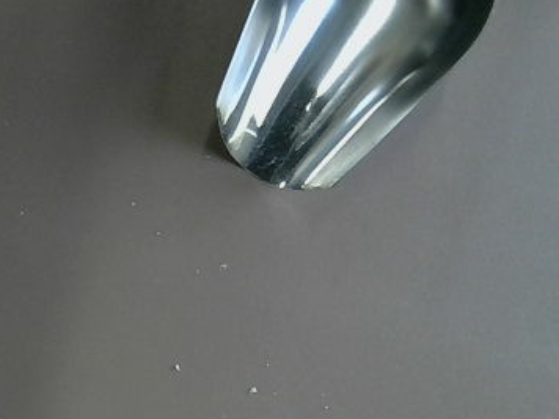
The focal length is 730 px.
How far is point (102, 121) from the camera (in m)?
0.353
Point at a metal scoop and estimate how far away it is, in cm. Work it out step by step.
Location: (365, 13)
Edge pixels: (254, 1), (437, 78)
Apparent span = √((437 - 254)² + (78 - 1)²) = 199 px
Real span ≈ 9.4 cm
Depth = focal length · real span / apparent span = 730 · 9.4 / 199 = 34.5 cm
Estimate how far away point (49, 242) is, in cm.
35.5
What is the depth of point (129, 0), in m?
0.351
